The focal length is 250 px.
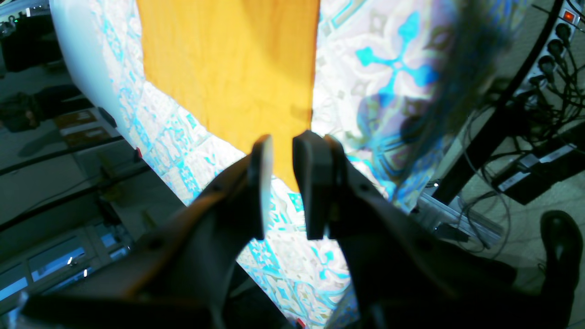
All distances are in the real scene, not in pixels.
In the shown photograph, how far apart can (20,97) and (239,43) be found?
3.292m

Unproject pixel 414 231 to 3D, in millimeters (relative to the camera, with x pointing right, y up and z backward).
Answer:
(32, -18, -68)

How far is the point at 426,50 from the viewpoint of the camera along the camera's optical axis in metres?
0.155

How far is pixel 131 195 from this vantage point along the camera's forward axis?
8.070ft

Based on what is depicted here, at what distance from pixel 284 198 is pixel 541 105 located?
0.757 metres

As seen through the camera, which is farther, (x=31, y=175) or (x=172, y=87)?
(x=31, y=175)

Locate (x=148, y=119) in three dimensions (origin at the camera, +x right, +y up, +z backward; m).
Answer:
(-0.383, 0.123, -0.637)

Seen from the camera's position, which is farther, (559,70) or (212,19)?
(559,70)

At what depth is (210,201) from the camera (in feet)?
0.261

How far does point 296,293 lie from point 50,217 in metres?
3.478

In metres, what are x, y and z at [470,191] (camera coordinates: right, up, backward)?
(0.620, -0.087, -0.881)

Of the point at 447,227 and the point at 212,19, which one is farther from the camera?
the point at 447,227

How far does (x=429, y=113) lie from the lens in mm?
174

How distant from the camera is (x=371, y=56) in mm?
180

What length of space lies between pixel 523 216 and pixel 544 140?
27.7 cm

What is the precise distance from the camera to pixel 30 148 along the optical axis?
2272 mm

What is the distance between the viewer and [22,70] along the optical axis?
7.877 ft

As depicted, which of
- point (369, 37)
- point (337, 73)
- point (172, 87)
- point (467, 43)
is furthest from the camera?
point (172, 87)

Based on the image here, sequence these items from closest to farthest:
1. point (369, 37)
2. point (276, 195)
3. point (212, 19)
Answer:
point (369, 37) < point (212, 19) < point (276, 195)

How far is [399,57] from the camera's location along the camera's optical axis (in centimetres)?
16.8

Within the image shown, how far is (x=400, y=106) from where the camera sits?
0.593 feet

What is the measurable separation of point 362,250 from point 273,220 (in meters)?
0.314

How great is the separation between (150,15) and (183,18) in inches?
4.48
